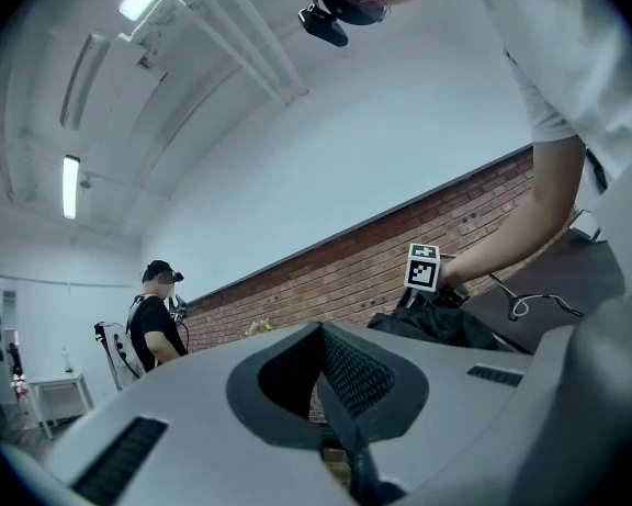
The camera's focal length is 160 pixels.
What's the distance between the surface at (189, 281) and the surface at (308, 228) (cm)? Return JSON.
Answer: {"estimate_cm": 151.3}
Can you see whether the surface at (224, 143) or the surface at (308, 228) is farther from the camera? Return JSON.
Answer: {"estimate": "surface at (224, 143)"}
Is it the case that the surface at (189, 281) is closer to the camera than the surface at (350, 300)? Return JSON.
Answer: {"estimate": false}
What depth would a depth sensor at the camera report for the surface at (166, 270) (cm)? Return JSON.
Answer: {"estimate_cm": 94.2}
What is the depth value of the surface at (323, 226) (cm)? Return JSON.
Answer: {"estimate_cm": 100.8}
Is the surface at (351, 268) less than 200 cm away from where the picture was taken? Return JSON.
Answer: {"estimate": true}
What is the distance between the surface at (351, 268) and the surface at (166, 270), measured point to point (cm)? Return JSON.
Answer: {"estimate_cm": 129.0}
